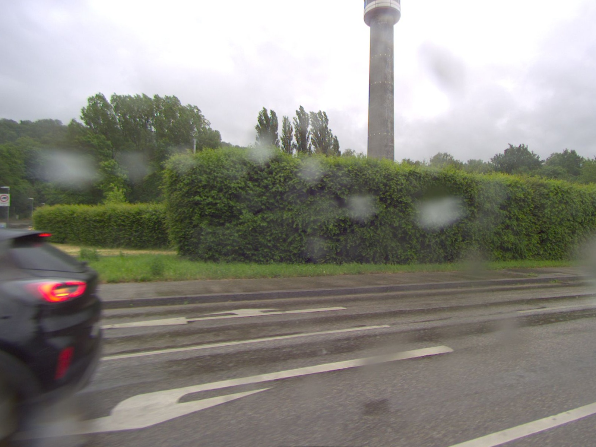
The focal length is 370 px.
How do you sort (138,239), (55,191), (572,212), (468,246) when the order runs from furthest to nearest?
1. (55,191)
2. (138,239)
3. (572,212)
4. (468,246)

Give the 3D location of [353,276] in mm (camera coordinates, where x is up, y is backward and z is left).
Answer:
(-1582, -11188, -1719)

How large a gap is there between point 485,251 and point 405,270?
5.48m

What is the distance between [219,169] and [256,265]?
3.66 meters

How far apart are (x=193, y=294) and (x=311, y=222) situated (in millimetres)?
4919

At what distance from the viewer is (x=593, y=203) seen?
18.3 m

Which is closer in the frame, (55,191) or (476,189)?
(476,189)

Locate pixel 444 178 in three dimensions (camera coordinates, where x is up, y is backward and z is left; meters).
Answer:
(1.73, -14.30, -5.85)

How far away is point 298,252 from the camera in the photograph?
43.5ft

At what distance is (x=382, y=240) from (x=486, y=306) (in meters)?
5.92

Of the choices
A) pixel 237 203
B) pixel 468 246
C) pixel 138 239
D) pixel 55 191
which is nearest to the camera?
pixel 237 203

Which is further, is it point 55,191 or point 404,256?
point 55,191

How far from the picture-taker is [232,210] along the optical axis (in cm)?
1277

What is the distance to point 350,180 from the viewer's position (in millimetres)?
13160

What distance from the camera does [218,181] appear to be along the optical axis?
12883mm

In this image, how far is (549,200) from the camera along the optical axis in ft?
55.8

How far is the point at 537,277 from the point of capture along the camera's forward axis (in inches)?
465

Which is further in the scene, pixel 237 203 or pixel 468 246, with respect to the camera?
pixel 468 246

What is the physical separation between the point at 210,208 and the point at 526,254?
14.3 metres

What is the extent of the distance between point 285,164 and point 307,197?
1.40 metres

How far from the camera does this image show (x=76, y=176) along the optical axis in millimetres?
81766

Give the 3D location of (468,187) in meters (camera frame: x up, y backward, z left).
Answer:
(1.44, -14.93, -7.12)

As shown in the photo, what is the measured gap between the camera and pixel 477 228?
1559cm
